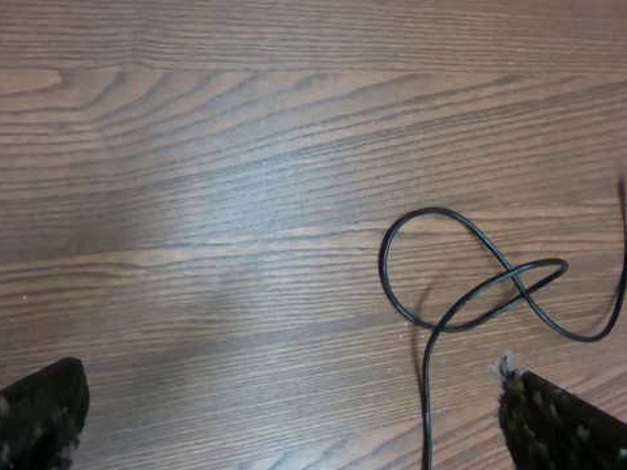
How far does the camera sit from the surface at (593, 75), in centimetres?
Close to 41.6 centimetres.
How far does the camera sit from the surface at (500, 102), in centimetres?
Close to 38.1 centimetres.
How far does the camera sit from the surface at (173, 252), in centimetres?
Close to 29.2 centimetres.
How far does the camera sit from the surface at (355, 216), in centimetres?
Close to 33.5 centimetres.
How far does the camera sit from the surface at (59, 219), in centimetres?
Close to 27.1 centimetres.
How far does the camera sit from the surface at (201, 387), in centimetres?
Close to 29.6 centimetres.
